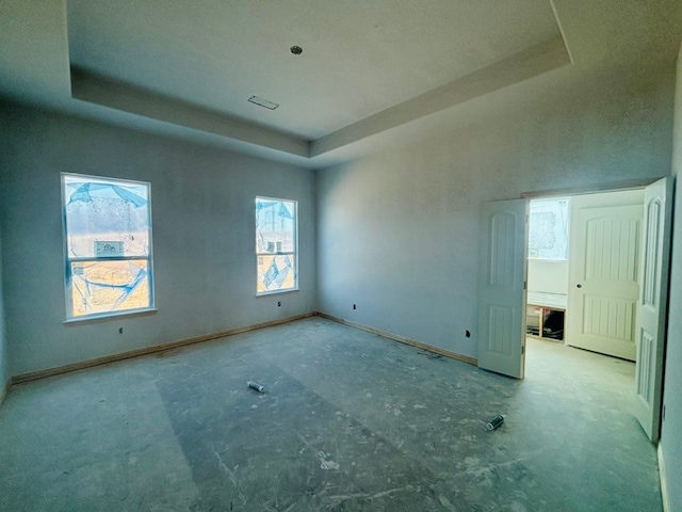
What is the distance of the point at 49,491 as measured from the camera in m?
1.84

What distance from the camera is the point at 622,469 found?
6.61ft

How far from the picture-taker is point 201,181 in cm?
460

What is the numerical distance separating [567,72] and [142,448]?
4689 millimetres

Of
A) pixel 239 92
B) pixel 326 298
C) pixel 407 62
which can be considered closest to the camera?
pixel 407 62

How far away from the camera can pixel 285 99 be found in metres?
3.66

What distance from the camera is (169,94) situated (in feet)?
11.5

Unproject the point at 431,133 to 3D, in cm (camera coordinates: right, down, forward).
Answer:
(125, -169, 403)

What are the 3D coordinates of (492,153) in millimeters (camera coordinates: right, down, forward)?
(1867, -1264, 3574)

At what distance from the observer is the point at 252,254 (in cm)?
524

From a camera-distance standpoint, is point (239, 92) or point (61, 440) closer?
point (61, 440)

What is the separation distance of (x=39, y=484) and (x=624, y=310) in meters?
6.10

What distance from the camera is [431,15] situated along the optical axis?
227 cm

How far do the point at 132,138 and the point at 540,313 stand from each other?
665cm

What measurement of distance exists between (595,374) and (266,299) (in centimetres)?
487

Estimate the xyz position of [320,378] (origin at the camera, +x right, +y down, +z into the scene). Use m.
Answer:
(-0.24, 1.42, 3.38)

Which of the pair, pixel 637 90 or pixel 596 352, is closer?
pixel 637 90

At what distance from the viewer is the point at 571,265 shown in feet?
14.1

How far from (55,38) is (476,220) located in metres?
4.32

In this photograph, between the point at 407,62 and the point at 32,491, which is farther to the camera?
the point at 407,62

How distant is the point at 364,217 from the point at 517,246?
2508 mm

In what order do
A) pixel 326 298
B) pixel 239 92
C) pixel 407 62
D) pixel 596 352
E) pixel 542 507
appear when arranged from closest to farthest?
pixel 542 507, pixel 407 62, pixel 239 92, pixel 596 352, pixel 326 298

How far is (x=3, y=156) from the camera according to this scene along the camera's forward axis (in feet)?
10.4
